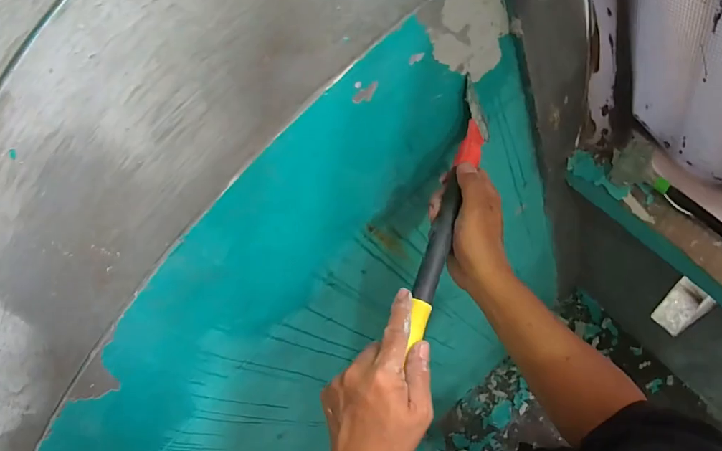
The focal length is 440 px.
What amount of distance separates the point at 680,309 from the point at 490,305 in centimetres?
94.9

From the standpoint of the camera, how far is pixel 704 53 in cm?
30.9

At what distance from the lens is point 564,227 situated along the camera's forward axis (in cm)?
88.9

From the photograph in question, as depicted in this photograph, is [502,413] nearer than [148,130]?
No

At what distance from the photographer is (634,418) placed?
0.297m

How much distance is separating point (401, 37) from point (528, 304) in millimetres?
270

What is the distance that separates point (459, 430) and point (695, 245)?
43.83 inches

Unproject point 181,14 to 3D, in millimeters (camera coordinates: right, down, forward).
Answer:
(-121, -131, 244)

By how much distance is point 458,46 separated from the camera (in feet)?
1.333

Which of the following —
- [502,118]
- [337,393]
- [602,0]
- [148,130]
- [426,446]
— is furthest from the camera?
[426,446]

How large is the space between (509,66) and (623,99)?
189 mm

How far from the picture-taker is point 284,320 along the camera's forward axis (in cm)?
52.7

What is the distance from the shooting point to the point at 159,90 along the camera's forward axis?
269 mm

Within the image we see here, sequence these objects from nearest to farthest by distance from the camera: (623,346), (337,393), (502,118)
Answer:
(337,393)
(502,118)
(623,346)

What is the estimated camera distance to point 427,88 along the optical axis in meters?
0.427

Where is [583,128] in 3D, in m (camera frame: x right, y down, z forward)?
(0.349, -0.154, 0.622)

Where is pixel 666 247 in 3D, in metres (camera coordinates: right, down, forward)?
(0.461, 0.039, 0.556)

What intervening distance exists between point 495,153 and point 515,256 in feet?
1.116

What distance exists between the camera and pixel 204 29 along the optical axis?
261mm

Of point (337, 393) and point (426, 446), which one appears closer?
point (337, 393)

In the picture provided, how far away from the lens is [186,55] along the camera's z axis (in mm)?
264

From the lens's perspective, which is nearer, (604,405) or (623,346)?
(604,405)

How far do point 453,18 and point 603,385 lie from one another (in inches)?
14.96
